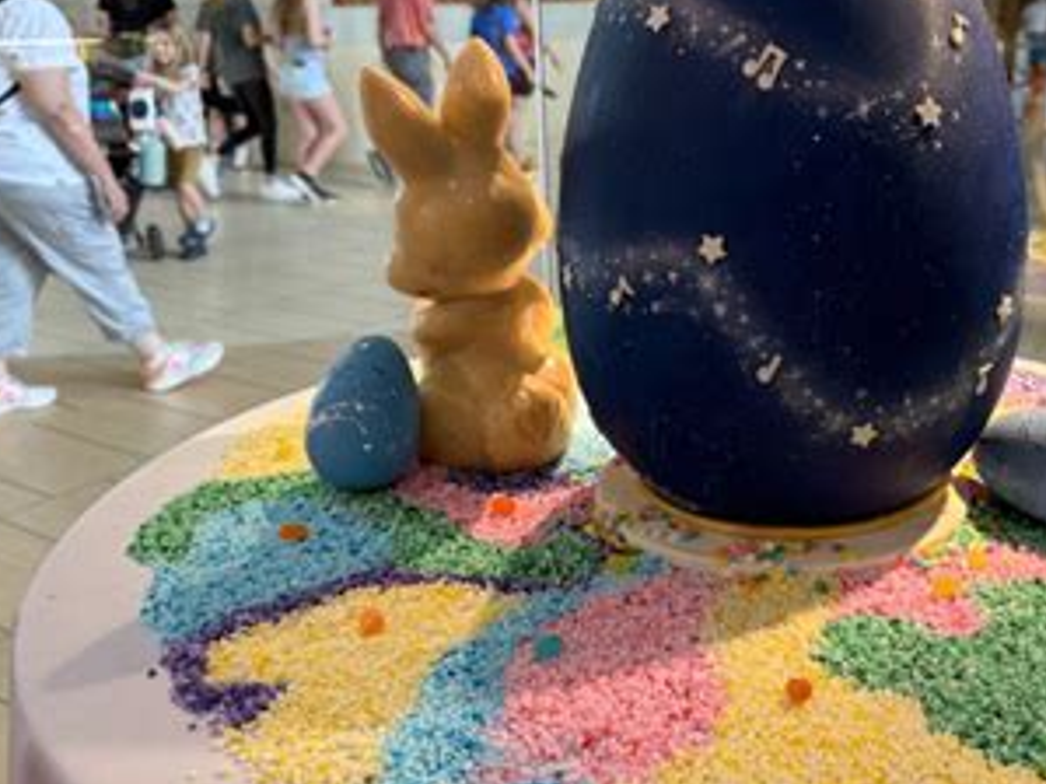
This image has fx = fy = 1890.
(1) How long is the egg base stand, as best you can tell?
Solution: The longest measurement of the egg base stand is around 0.31 m.
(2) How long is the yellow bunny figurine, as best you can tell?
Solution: The longest measurement of the yellow bunny figurine is around 0.40 m.
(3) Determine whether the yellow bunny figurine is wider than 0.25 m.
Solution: no
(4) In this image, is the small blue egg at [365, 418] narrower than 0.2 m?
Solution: yes
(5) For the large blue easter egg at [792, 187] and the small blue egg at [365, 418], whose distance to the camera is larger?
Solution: Comparing the large blue easter egg at [792, 187] with the small blue egg at [365, 418], the object at greater depth is the small blue egg.
